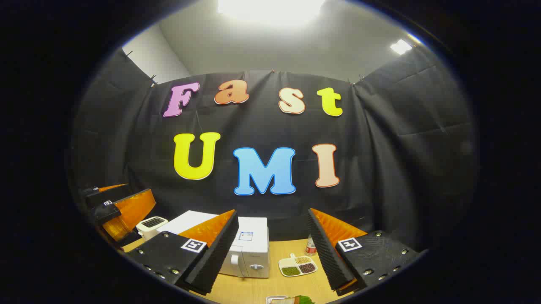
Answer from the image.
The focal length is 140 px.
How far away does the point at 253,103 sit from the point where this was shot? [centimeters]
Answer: 80.1 centimeters
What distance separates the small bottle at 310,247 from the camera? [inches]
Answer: 18.7 inches
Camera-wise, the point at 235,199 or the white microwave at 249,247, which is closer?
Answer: the white microwave at 249,247
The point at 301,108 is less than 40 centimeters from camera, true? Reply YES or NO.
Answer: NO
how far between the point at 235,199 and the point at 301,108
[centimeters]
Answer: 76.0 centimeters
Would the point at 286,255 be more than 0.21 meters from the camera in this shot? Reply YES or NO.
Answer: YES
